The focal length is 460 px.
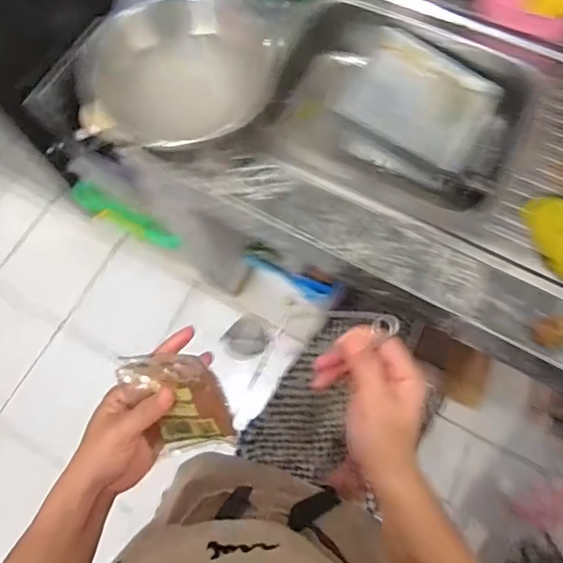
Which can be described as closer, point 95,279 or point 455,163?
point 455,163

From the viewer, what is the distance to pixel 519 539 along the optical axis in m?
1.23

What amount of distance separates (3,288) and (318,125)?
120.9 cm

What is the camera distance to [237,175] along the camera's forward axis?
69.8 centimetres

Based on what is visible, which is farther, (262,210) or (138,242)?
(138,242)

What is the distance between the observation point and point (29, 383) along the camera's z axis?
1426 millimetres

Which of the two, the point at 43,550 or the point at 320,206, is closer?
the point at 43,550

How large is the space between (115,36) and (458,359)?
114.0 centimetres

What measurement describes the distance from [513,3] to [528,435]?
3.361 ft

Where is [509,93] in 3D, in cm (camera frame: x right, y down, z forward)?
(40.9, -33.9, 79.1)

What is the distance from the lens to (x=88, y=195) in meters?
1.28

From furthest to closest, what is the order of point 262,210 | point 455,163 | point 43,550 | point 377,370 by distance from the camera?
point 455,163 → point 262,210 → point 43,550 → point 377,370

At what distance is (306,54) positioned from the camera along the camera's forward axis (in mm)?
794

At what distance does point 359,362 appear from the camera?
352mm

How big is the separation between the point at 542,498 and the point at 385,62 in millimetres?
1065

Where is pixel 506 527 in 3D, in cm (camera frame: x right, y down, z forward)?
(56.2, 60.2, 123.7)

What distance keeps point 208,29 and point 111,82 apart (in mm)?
172

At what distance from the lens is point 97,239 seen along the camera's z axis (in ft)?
4.84

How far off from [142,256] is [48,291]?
1.006 feet

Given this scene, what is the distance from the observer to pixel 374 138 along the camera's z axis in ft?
2.71

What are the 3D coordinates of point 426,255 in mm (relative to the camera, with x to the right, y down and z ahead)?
(203, -40, 645)

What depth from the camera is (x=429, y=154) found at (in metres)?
0.79

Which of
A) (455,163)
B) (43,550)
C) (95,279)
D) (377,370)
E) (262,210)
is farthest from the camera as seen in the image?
(95,279)
